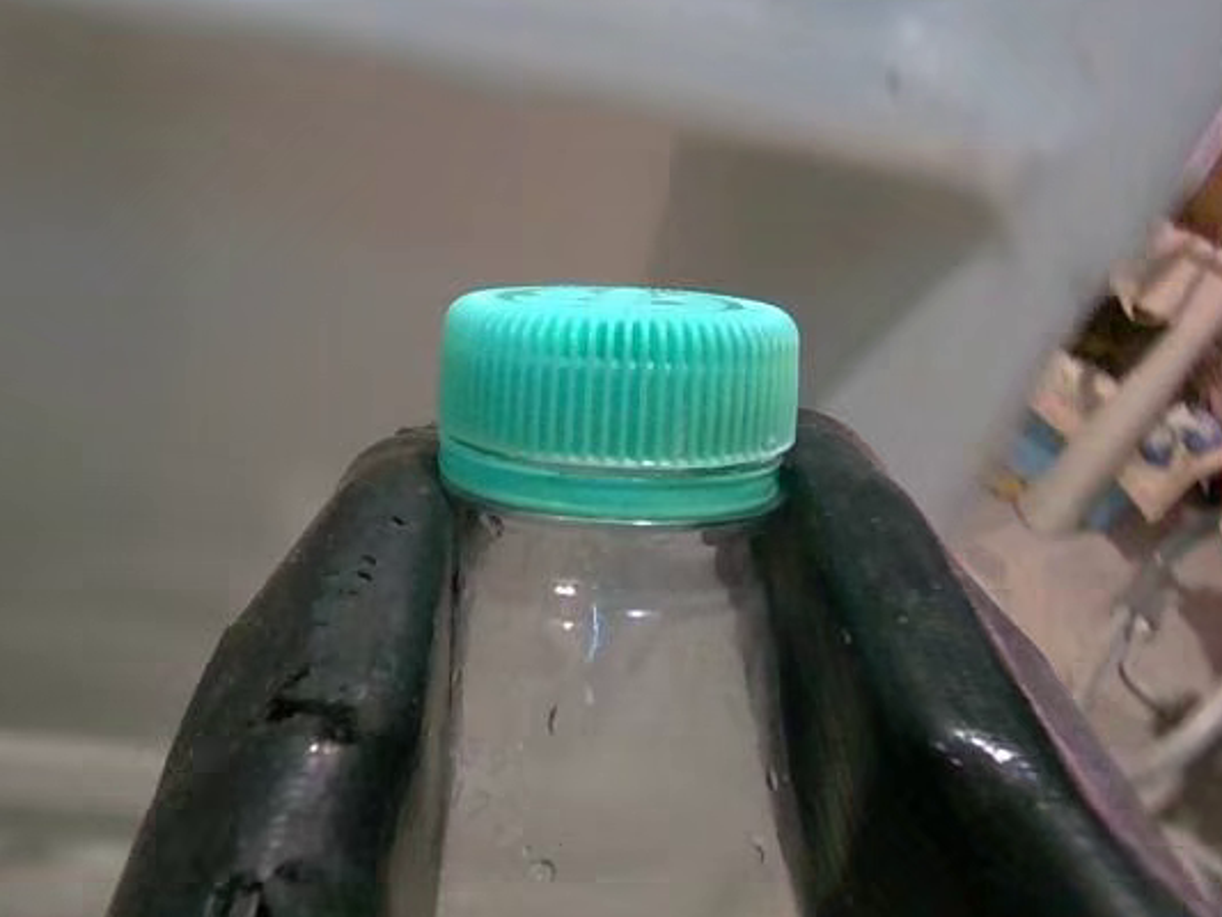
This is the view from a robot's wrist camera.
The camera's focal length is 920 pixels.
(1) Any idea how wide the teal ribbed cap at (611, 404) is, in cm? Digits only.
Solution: 1.9
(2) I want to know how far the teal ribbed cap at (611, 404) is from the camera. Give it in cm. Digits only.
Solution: 7.3
